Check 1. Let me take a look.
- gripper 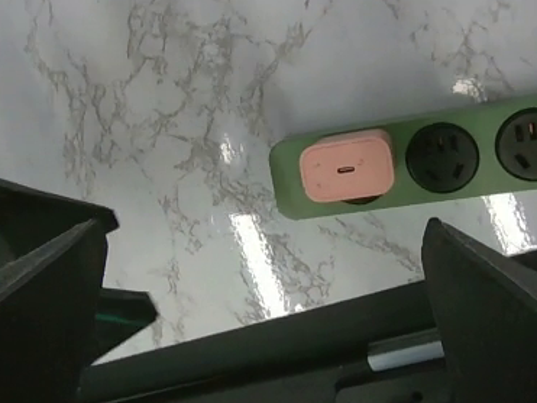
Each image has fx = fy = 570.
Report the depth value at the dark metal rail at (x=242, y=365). 15.3 inches
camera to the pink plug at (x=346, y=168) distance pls 10.4 inches
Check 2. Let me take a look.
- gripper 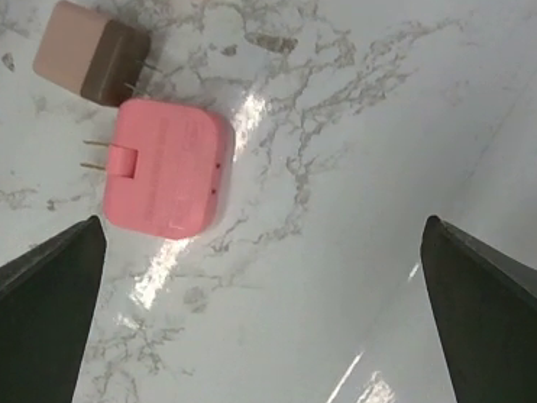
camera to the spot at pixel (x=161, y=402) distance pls 11.9 inches
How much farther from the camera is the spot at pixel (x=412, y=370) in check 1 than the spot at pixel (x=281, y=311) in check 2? 2.4 inches
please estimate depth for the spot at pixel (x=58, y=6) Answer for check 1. 14.3 inches
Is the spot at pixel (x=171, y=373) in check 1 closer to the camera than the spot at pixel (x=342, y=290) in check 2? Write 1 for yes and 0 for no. 0
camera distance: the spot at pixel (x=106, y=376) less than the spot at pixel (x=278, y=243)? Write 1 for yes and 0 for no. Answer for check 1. 0
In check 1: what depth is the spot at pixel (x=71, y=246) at 5.0 inches
